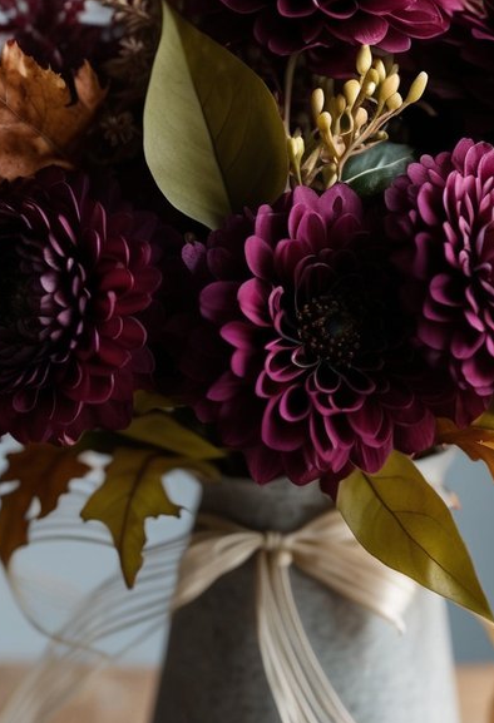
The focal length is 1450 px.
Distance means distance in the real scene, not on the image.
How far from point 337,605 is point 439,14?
0.87ft

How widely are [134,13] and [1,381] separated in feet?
0.50

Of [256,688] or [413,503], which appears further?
[256,688]

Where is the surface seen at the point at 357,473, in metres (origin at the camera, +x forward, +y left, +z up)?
(0.55, -0.04, -0.04)

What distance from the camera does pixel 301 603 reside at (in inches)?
25.3

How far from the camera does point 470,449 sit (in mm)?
549

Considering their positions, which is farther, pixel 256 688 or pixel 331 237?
pixel 256 688

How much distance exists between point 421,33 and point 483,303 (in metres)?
0.11

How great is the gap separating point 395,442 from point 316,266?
0.23ft

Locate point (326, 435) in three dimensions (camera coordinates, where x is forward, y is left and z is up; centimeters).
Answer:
(49, -3, -2)

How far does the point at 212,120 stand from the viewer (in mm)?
533

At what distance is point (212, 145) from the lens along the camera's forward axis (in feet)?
1.76

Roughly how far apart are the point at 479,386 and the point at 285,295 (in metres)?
0.07

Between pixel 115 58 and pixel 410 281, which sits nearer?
pixel 410 281

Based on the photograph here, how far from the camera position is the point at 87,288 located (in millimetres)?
497

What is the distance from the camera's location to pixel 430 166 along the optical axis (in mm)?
489

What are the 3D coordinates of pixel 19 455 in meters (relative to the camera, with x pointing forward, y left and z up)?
(0.62, 0.10, -0.04)

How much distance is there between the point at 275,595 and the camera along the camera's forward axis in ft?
2.07

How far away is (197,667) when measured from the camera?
67 cm

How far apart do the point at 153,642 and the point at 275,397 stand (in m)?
0.87

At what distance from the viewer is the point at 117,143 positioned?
0.56m
